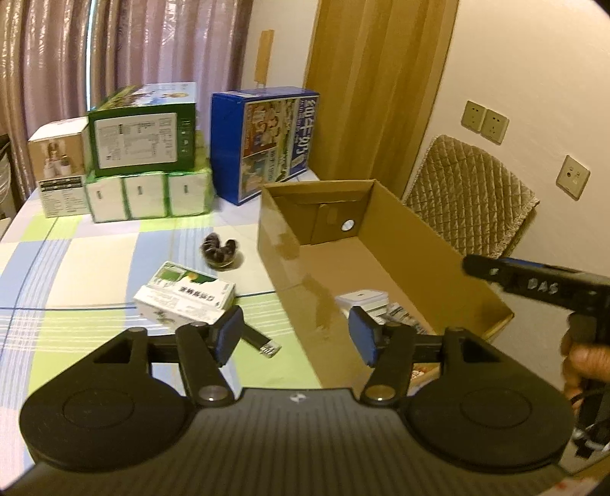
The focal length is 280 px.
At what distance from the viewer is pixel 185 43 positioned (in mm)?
1070

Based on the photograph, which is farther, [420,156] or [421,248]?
[420,156]

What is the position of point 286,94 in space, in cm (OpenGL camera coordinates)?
(-2.6, 31.6, -55.1)

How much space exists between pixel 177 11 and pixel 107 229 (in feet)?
3.864

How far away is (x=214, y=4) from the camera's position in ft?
3.277

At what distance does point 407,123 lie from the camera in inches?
34.69

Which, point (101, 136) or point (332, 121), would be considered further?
point (332, 121)

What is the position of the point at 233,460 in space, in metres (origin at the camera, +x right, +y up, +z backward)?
(-0.012, -0.040, -0.040)

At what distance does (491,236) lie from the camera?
66.8 cm

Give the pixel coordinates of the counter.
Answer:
(76, 275)

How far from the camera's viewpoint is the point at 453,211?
792 millimetres

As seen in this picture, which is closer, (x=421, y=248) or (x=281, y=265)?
(x=281, y=265)

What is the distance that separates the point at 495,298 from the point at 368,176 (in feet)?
2.395

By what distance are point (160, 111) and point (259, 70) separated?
2.289 feet

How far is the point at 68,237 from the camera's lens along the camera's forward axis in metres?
0.423

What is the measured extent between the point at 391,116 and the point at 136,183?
77.4 centimetres

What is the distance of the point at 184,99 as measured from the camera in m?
0.428

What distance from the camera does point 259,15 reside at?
963mm
